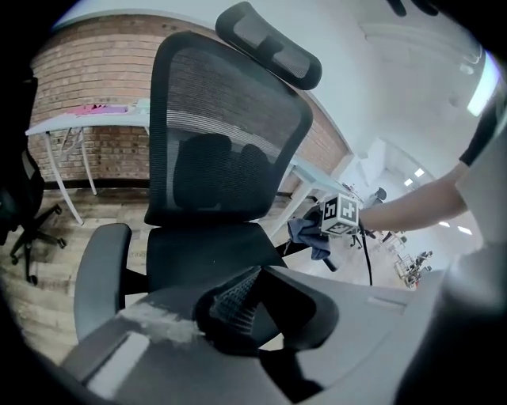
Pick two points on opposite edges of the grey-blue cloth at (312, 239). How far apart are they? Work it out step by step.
Actual size ≈ 17.1 cm
Opposite edges: (290, 220), (330, 254)
Size in the image = sqrt((330 - 290)^2 + (254 - 220)^2) = 52 px
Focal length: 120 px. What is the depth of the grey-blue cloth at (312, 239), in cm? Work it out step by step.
Distance = focal length * actual size / size in the image = 120 * 17.1 / 52 = 39.5 cm
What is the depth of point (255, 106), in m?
0.269
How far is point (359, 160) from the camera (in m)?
2.109
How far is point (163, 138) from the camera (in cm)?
20.0
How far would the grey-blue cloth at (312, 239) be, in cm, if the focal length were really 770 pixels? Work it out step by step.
Distance = focal length * actual size / size in the image = 770 * 17.1 / 52 = 253.2 cm
